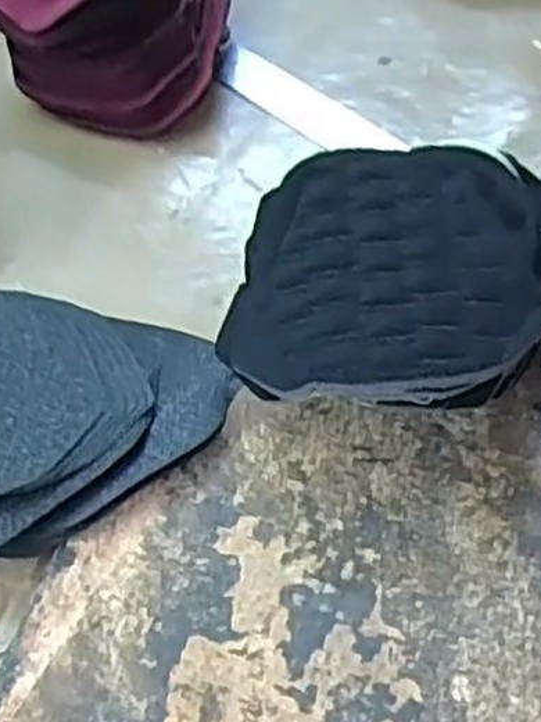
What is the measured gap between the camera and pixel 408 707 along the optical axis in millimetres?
245

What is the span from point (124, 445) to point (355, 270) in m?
0.093

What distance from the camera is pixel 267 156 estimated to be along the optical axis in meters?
0.426

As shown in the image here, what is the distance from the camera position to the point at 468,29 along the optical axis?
484mm

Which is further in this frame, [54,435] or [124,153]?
[124,153]

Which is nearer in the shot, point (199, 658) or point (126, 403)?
point (199, 658)

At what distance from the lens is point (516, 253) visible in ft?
1.017

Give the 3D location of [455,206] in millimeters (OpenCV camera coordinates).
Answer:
(62, -50, 320)

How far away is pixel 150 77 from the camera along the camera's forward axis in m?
0.426

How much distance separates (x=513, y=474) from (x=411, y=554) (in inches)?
1.83

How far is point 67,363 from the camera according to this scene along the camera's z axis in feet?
1.032

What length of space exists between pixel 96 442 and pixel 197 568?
51mm

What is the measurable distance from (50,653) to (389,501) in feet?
0.370

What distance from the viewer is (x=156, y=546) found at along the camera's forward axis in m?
0.282

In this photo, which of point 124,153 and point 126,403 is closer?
point 126,403

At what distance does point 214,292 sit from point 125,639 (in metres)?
0.154

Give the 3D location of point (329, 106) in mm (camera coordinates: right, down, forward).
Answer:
(28, -115, 452)

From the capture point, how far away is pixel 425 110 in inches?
17.79

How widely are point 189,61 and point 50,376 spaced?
18.1 centimetres

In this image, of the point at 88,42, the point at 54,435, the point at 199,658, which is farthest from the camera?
the point at 88,42

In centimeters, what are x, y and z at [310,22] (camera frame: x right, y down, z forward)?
(2.1, -16.4, 49.3)

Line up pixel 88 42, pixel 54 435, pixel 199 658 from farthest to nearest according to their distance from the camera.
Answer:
pixel 88 42 > pixel 54 435 > pixel 199 658

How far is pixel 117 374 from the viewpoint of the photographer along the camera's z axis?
31.3 cm
